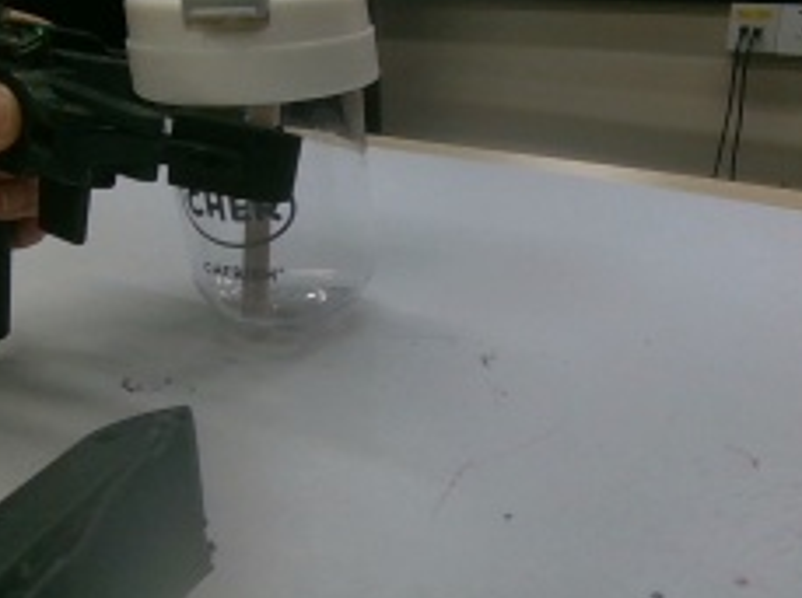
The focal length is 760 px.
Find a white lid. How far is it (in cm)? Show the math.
Pixel: (236, 43)
Edge pixels: (127, 43), (372, 43)
Size in pixels = 372 - 127 = 245 px
Actual size ≈ 7.8 cm
Depth = focal length · actual size / size in pixels = 760 · 7.8 / 245 = 24.2 cm
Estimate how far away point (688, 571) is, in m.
0.19
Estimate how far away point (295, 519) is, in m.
0.21
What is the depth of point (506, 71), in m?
1.57
